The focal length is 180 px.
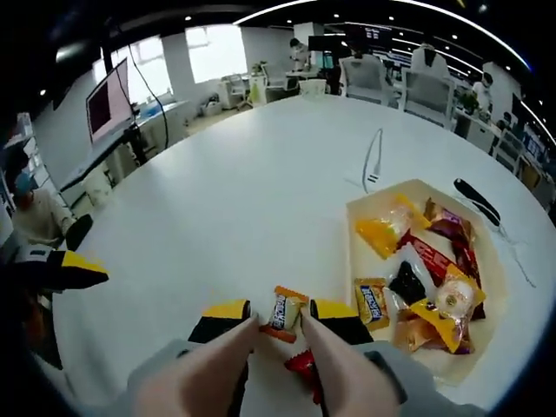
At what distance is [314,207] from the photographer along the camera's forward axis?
206 millimetres

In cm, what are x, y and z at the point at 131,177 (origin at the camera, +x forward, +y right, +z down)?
(34.1, -37.4, -9.3)

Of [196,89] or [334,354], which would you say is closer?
[334,354]

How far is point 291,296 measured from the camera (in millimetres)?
132

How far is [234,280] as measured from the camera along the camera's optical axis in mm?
153

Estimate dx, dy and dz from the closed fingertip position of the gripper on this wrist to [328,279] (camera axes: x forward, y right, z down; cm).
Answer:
(1.8, 2.9, -0.1)

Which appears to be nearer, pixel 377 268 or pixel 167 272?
pixel 377 268

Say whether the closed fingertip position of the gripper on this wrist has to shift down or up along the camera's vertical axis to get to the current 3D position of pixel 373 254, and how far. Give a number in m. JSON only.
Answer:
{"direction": "up", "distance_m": 0.020}

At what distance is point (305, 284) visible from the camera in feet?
0.47

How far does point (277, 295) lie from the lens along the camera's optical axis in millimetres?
137

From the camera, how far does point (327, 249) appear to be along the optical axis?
16.6 centimetres

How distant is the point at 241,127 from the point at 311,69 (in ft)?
13.59

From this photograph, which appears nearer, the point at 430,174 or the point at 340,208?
the point at 340,208

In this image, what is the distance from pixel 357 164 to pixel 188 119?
4822mm

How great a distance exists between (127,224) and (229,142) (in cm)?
26.8

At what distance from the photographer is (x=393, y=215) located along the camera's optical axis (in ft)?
0.52

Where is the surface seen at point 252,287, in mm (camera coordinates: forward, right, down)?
(147, -25, 62)

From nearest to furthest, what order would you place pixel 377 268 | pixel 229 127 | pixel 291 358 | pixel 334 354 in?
pixel 334 354 → pixel 291 358 → pixel 377 268 → pixel 229 127

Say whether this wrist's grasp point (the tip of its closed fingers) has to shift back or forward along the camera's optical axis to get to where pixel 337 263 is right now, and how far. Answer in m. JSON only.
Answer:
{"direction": "forward", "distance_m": 0.027}

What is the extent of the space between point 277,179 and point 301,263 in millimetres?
131

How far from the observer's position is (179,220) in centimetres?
21.4

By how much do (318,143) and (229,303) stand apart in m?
0.31

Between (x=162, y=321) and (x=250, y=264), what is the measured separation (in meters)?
0.11

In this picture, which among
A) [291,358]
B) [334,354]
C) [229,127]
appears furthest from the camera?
[229,127]

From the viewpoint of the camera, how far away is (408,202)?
164 mm

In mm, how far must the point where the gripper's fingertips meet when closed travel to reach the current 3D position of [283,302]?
14

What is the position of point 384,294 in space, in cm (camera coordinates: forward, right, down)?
(12.0, 8.2, 6.3)
